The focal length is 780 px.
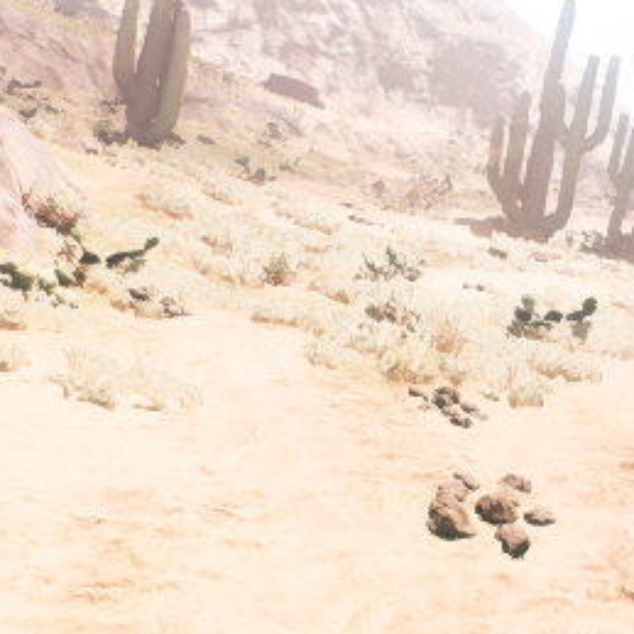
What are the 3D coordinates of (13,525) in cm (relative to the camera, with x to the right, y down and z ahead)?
(-104, 75, 311)

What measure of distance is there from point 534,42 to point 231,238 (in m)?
53.8

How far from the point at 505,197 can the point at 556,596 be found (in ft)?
55.5

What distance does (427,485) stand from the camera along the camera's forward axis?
12.7 ft

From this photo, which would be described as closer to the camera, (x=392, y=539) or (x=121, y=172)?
(x=392, y=539)

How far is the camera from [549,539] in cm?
339

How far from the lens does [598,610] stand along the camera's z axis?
285 cm

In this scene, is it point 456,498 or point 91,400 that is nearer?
point 456,498

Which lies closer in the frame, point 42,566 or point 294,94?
point 42,566

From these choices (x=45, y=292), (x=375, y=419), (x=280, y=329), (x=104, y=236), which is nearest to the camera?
(x=375, y=419)

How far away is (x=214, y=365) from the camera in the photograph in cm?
529

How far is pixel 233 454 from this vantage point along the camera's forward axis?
3937 millimetres

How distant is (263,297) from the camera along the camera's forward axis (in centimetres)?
701

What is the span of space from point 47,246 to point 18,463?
3.80m

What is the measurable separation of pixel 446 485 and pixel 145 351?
96.0 inches

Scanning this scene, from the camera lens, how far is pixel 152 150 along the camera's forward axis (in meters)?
17.3

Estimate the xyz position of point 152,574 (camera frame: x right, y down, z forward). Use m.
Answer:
(-0.53, 0.89, 2.86)

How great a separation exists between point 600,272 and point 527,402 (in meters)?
7.86

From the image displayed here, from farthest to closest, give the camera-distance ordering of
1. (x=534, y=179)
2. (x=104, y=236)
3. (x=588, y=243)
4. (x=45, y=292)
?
(x=534, y=179) > (x=588, y=243) > (x=104, y=236) > (x=45, y=292)

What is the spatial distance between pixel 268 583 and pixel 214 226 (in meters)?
7.70

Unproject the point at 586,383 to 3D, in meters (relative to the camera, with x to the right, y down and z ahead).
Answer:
(2.22, 0.55, 6.13)

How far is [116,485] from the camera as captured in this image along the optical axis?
3.48m

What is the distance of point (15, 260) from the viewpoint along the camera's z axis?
20.6 feet
